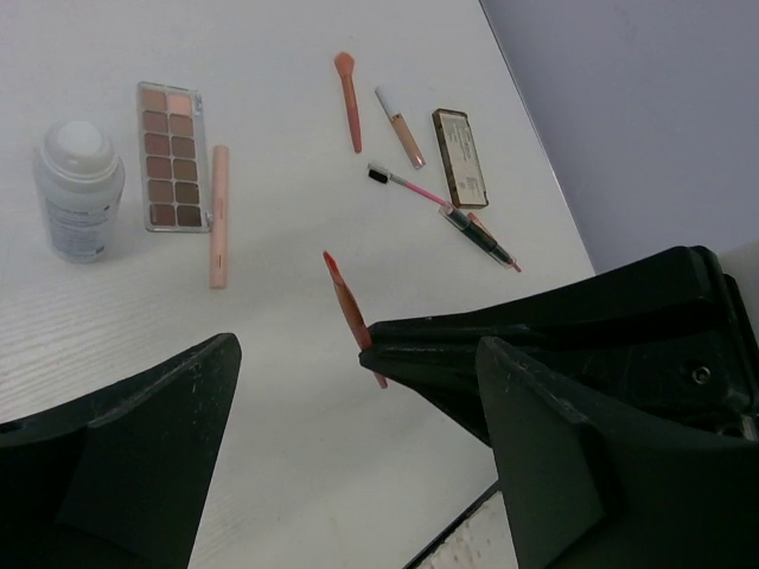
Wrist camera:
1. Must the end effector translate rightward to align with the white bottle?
Nope.
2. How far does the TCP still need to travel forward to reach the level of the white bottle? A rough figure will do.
About 0.10 meters.
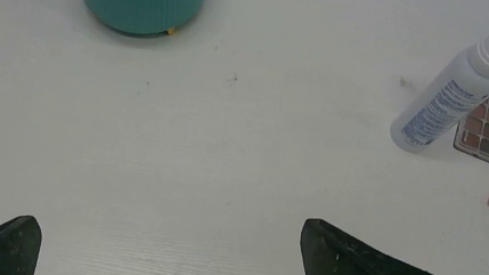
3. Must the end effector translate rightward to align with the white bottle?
Yep.
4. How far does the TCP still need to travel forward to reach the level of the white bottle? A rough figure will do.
About 0.20 meters.
